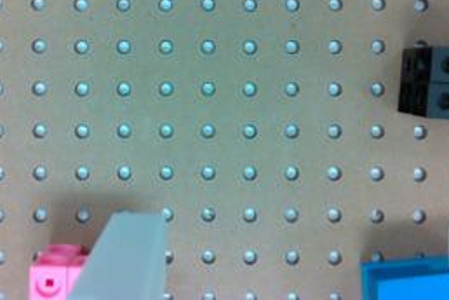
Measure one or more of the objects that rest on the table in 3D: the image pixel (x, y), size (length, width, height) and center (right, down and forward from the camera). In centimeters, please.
- black cube block: [416, 63]; [1.8, 0.5, 3.1]; [10.7, -4.9, 30.9] cm

